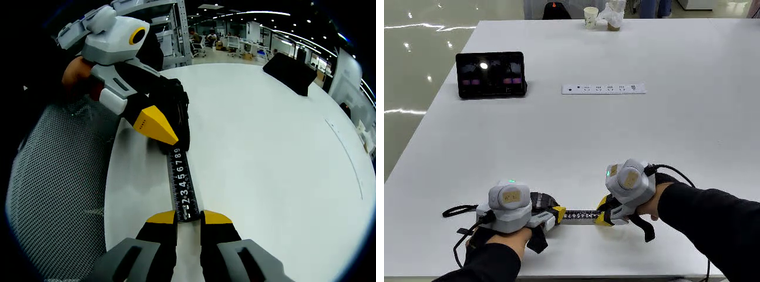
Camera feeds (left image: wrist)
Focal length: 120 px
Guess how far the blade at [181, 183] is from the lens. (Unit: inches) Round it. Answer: 5 inches, roughly.
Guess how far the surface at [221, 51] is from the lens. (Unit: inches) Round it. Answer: 109 inches, roughly.
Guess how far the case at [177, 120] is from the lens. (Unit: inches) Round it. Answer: 6 inches, roughly.
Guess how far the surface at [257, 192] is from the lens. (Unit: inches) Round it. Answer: 5 inches, roughly.
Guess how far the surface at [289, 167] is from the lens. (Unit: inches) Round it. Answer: 6 inches, roughly.
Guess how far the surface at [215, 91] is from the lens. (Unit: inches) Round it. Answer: 11 inches, roughly.
